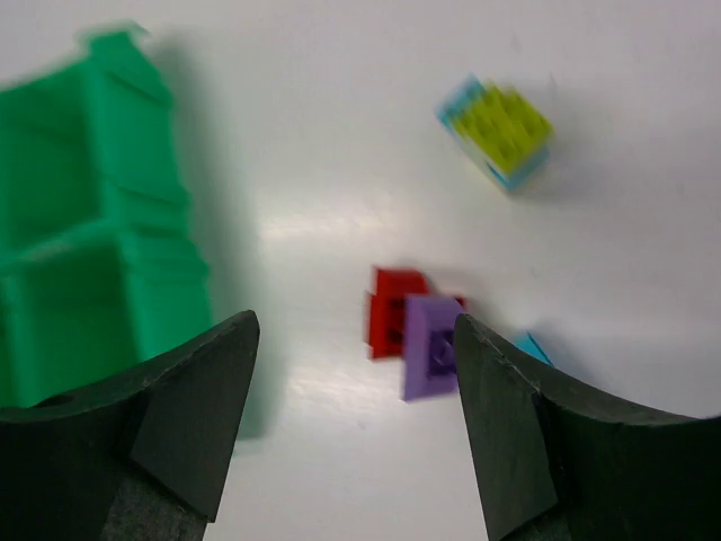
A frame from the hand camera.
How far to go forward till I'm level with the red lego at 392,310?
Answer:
Around 7.8 centimetres forward.
